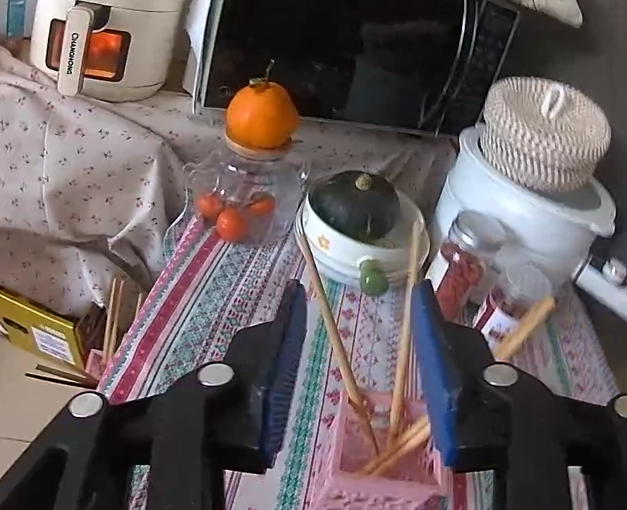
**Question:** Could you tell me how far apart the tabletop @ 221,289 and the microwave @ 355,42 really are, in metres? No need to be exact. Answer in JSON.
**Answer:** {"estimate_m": 0.37}

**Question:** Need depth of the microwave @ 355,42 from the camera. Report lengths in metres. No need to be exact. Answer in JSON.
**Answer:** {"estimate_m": 0.54}

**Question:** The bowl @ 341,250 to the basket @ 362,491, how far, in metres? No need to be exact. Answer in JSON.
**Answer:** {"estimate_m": 0.28}

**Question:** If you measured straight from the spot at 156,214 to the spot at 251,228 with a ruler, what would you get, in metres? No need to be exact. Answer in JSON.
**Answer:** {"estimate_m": 0.16}

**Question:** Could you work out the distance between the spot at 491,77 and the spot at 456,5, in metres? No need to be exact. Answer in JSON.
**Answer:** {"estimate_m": 0.15}

